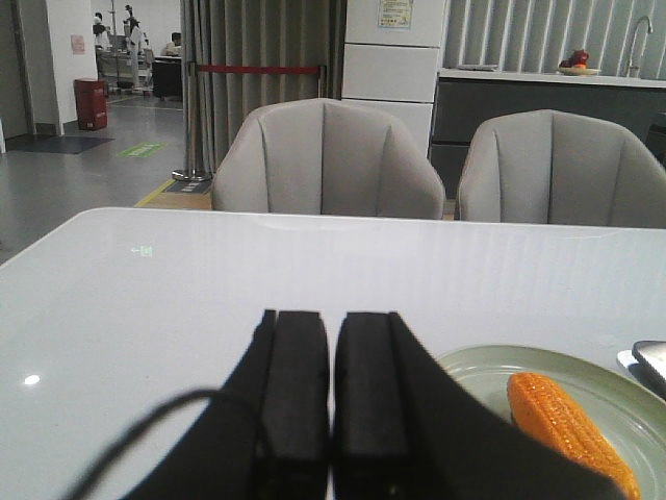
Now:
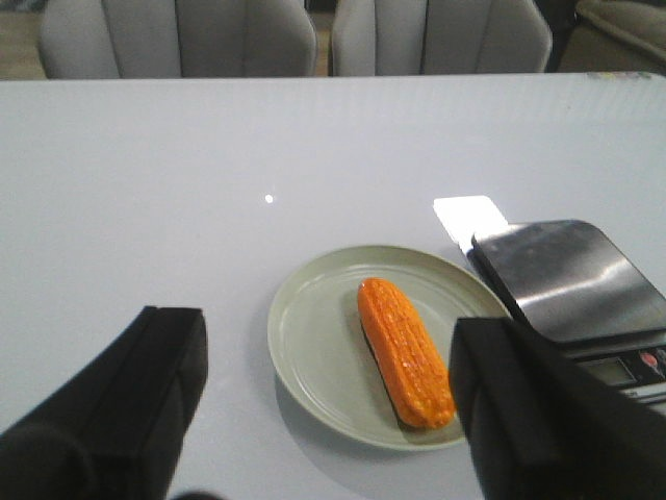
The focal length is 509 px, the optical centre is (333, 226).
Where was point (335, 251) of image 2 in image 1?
[479, 346]
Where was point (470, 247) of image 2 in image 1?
[633, 361]
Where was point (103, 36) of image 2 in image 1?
[261, 186]
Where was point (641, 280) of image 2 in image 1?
out of view
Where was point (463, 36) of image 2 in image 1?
[591, 198]
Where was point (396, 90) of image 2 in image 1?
[527, 231]
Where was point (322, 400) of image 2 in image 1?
hidden
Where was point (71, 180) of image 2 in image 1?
[230, 277]
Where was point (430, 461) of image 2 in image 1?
out of view
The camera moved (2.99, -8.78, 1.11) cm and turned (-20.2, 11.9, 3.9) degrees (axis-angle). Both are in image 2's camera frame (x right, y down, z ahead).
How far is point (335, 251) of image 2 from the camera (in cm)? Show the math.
Same point in image 1: (479, 346)
Lens distortion: small
Corrected for the turn = (479, 346) rotated by (20.2, -11.9, -3.9) degrees = (369, 156)
Parallax in y = 156 − 251 = -95 px
Pixels from centre = 156 − 226 = -70 px
Depth = (focal length × move down − pixels from centre × move ahead) / parallax = (509 × (-8.78) − (-70) × 1.11) / (-95) = (-4469.02 − (-77.7)) / (-95) = -4391.32 / (-95) = 46.2 cm
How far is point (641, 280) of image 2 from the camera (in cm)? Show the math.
Same point in image 1: out of view, so can't triangulate
Estimated depth ≈ 45.2 cm
